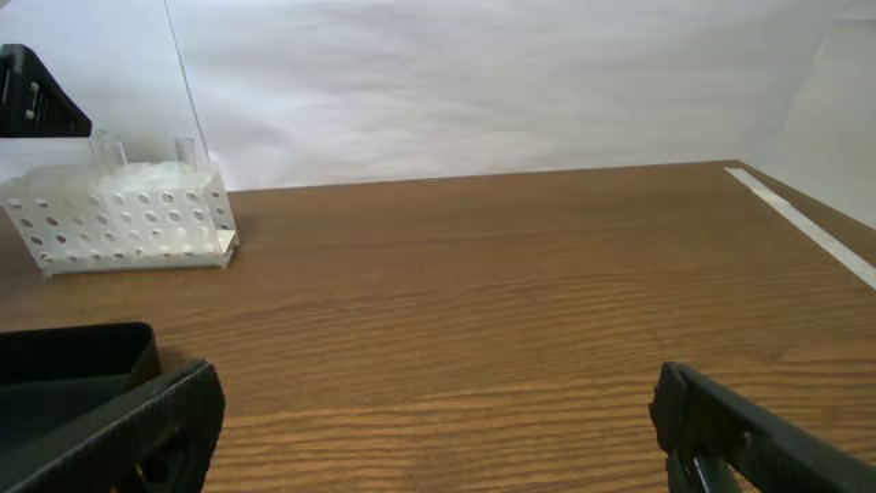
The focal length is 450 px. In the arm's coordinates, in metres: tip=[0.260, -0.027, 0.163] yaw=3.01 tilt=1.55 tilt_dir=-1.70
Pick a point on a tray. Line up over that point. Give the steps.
Tray: pixel (69, 359)
Spot straight below the gripper: below the picture
Error right in the picture: about -0.268 m
Error up in the picture: about 0.162 m
Picture right, in the arm's axes = (cos(yaw), sin(yaw)) = (cos(3.01), sin(3.01)) = (-0.991, 0.131)
Picture up, in the arm's axes = (-sin(yaw), cos(yaw)) = (-0.131, -0.991)
Move = error right * picture right + error up * picture up = -0.268 * (-0.991, 0.131) + 0.162 * (-0.131, -0.991) = (0.244, -0.196) m
Goal = tip + move = (0.260, -0.027) + (0.244, -0.196) = (0.504, -0.223) m
Distance to move = sqrt(0.244^2 + (-0.196)^2) = 0.313 m
Already lined up (within 0.02 m)? 0.313 >= 0.02, so no
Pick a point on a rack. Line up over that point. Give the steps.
Rack: pixel (125, 211)
Spot straight below the gripper: below the picture
Error right in the picture: about -0.298 m
Error up in the picture: about 0.303 m
Picture right, in the arm's axes = (cos(yaw), sin(yaw)) = (cos(3.01), sin(3.01)) = (-0.991, 0.131)
Picture up, in the arm's axes = (-sin(yaw), cos(yaw)) = (-0.131, -0.991)
Move = error right * picture right + error up * picture up = -0.298 * (-0.991, 0.131) + 0.303 * (-0.131, -0.991) = (0.256, -0.339) m
Goal = tip + move = (0.260, -0.027) + (0.256, -0.339) = (0.516, -0.366) m
Distance to move = sqrt(0.256^2 + (-0.339)^2) = 0.425 m
Already lined up (within 0.02 m)? 0.425 >= 0.02, so no
